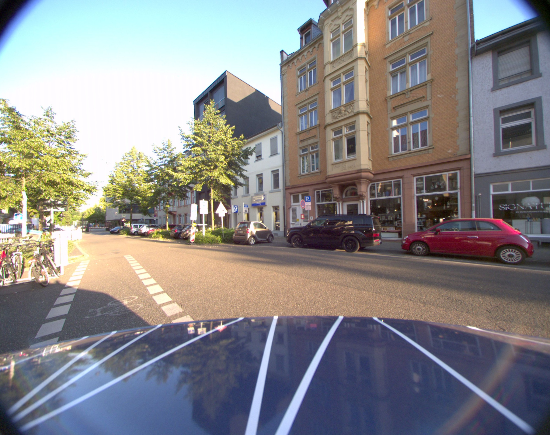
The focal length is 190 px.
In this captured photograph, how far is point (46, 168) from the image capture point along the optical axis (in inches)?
347

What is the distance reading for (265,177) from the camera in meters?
19.2

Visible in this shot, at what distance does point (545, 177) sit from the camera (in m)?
8.07

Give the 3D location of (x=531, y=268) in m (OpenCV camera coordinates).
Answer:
(8.15, 1.55, 6.16)

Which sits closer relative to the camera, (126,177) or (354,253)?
(354,253)

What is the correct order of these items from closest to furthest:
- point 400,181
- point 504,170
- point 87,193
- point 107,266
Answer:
point 107,266
point 504,170
point 400,181
point 87,193

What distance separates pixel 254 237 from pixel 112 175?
103ft

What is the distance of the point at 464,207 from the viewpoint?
9.74m

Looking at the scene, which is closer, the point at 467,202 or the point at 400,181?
the point at 467,202

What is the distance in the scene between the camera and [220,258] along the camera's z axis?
839cm

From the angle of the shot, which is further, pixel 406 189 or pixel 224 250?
pixel 406 189

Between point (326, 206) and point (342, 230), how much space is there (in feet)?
29.7

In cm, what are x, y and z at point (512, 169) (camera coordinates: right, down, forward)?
(1061, -224, 865)

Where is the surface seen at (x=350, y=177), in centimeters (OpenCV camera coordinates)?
(472, -269, 1221)

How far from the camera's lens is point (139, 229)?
25.8 m

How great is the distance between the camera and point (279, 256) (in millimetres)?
8643

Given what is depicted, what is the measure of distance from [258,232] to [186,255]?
4.75 metres

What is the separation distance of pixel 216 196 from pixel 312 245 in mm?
10726

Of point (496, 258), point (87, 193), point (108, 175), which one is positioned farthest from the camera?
point (108, 175)

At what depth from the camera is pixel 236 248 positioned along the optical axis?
38.8 feet

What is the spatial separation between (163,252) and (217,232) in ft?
14.9

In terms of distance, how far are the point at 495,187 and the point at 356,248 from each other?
7.42m

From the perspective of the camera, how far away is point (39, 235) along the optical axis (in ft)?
43.4
